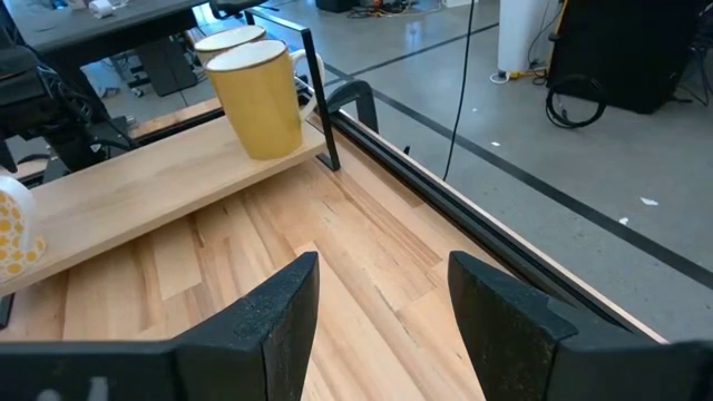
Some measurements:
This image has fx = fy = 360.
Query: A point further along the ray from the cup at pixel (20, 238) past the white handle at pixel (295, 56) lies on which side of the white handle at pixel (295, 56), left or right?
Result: Right
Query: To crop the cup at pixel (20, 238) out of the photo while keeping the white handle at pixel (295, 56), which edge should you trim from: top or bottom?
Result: Bottom
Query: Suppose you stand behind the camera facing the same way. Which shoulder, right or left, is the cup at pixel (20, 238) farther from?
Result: Right
